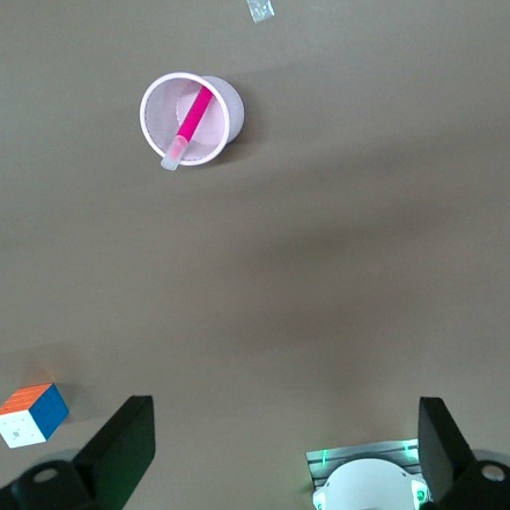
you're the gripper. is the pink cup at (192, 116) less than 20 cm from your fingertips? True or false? false
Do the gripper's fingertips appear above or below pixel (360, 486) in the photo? above
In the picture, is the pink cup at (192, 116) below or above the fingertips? above
